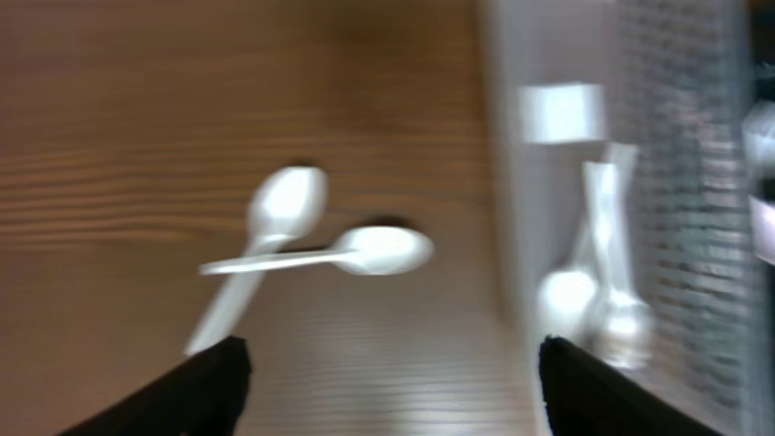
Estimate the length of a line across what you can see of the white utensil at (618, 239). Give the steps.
True span ≈ 16.7 cm
Edge pixels: (614, 164), (626, 369)
Apparent span = sqrt((626 - 614)^2 + (369 - 164)^2) = 205 px
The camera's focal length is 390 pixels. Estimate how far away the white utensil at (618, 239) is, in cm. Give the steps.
Depth = focal length * true span / apparent span = 390 * 16.7 / 205 = 31.8 cm
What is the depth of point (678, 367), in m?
0.314
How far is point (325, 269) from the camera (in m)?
0.315
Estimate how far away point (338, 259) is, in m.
0.306
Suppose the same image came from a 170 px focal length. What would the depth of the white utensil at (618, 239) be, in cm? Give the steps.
Depth = focal length * true span / apparent span = 170 * 16.7 / 205 = 13.8 cm
